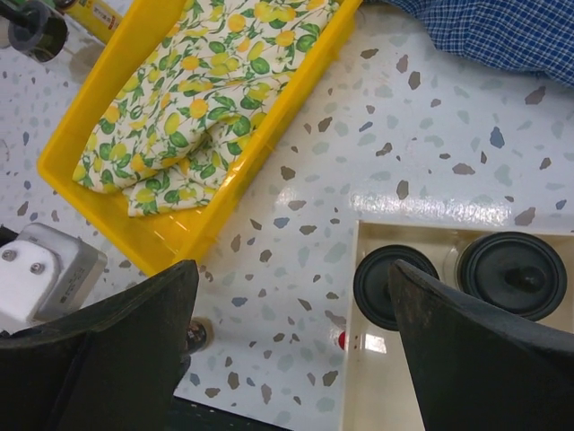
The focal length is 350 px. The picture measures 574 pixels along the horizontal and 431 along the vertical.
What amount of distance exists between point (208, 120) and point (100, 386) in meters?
0.320

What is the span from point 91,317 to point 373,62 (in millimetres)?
391

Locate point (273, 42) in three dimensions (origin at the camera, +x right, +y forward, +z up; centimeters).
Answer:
(-2.3, 38.7, 19.7)

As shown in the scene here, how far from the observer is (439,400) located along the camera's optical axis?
0.094 meters

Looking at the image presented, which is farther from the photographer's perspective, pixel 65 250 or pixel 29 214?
pixel 29 214

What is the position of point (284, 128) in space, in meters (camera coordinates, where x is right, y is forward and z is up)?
(-0.011, 0.399, 0.104)

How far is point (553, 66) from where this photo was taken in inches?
11.19

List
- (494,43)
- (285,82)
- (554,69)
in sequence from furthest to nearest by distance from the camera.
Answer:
(285,82)
(494,43)
(554,69)

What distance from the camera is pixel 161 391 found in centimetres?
10.8

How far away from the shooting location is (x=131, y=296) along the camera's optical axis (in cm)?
9.8

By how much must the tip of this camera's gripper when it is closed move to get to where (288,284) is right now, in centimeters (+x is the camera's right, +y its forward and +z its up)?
(-0.5, 24.2, -5.2)

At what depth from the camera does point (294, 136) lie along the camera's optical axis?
16.05 inches

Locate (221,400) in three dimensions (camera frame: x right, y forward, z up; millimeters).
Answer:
(-83, 400, -204)

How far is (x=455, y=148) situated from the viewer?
357 mm

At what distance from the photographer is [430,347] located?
100 mm

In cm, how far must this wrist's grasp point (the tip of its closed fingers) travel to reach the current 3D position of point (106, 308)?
7.6

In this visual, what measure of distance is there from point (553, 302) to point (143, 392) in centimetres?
24.3

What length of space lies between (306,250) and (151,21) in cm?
34.2

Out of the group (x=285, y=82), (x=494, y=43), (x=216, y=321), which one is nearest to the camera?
(x=494, y=43)

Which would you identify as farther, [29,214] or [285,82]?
[29,214]

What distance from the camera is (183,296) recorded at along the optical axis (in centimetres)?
12.8

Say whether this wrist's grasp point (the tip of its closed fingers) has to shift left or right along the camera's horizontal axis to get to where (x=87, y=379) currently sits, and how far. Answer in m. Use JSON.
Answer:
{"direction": "left", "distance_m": 0.040}

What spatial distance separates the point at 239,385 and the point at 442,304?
358 millimetres

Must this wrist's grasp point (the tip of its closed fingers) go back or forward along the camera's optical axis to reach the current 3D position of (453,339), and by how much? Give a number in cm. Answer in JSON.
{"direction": "back", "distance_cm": 6.3}

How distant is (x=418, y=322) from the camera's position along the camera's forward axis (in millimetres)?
109

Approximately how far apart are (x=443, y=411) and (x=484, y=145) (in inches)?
12.78

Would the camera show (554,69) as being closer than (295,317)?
Yes
